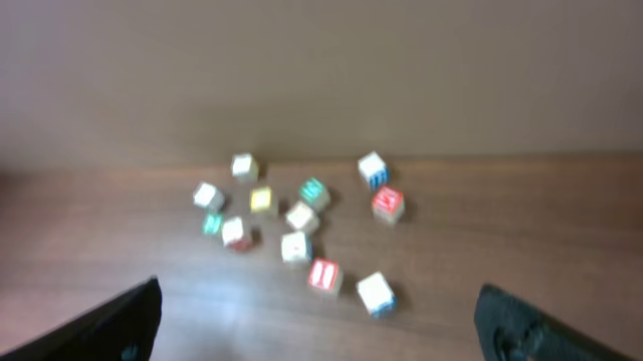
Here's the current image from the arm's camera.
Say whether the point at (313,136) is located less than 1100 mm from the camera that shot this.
Yep

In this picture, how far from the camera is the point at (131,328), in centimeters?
8.0 cm

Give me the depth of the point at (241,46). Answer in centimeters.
37.1 cm

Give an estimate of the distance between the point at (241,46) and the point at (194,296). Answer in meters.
0.333 m

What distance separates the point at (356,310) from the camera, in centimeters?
37.6 cm

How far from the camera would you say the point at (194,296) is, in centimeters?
44.7 cm

